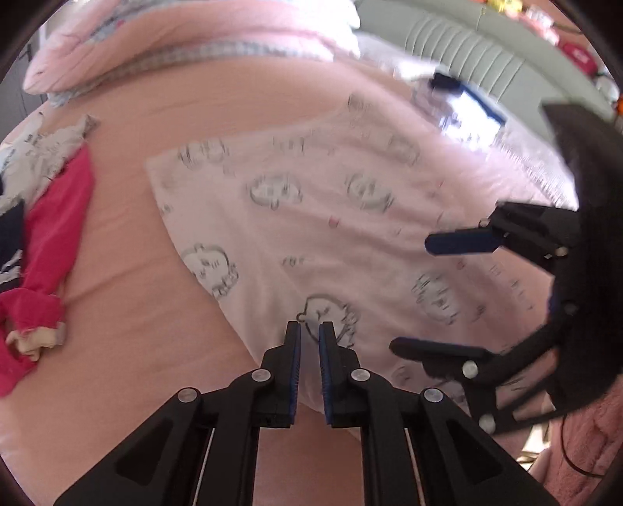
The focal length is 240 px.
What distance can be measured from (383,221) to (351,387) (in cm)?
12.8

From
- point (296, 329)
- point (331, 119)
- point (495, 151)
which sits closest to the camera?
point (296, 329)

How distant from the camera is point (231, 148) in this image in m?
0.179

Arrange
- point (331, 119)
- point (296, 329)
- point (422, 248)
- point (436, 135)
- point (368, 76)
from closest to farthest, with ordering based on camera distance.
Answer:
point (296, 329), point (422, 248), point (331, 119), point (436, 135), point (368, 76)

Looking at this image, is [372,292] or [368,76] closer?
[372,292]

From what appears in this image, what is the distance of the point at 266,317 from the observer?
0.120 metres

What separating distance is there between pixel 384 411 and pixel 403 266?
0.112 m

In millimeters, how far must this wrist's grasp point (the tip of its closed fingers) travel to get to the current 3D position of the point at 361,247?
63

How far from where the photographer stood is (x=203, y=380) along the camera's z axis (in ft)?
0.335

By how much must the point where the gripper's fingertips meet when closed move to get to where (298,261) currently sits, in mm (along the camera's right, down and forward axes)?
(-6, -38, 9)

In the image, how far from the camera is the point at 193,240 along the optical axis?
0.444 ft

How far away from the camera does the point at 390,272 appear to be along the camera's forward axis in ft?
0.490

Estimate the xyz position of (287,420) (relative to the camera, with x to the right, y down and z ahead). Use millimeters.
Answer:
(-7, 48, 63)

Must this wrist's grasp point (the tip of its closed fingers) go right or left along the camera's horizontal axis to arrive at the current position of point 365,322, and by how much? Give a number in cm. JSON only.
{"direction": "right", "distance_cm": 3.2}

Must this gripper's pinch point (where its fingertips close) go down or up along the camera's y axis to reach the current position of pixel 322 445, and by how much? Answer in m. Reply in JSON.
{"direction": "down", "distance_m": 0.054}

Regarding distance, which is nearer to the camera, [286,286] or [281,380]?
[281,380]

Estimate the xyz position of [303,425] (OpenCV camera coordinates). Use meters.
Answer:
(-0.002, 0.078, 0.099)

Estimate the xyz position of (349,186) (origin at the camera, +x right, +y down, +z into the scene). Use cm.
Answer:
(3.3, -6.4, 18.2)

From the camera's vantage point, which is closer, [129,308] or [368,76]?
[129,308]

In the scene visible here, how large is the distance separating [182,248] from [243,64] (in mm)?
481

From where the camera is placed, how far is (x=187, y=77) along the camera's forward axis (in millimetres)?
300

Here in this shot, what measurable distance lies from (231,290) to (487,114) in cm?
57.9

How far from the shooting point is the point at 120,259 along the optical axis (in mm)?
123

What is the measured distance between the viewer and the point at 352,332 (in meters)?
0.126

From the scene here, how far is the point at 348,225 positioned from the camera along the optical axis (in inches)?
6.29

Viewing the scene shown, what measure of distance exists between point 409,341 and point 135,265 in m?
0.170

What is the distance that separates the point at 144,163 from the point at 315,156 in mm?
161
